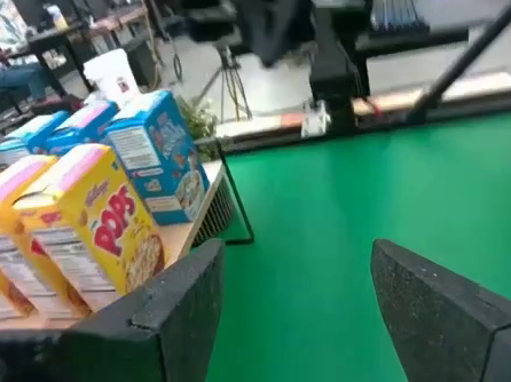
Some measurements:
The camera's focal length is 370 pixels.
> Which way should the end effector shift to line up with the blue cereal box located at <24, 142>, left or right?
left
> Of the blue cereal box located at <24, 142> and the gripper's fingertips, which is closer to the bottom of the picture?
the gripper's fingertips
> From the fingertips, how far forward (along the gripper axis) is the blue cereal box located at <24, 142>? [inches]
10.4 in
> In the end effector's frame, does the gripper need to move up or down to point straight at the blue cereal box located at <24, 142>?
down
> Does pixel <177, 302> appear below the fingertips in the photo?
yes
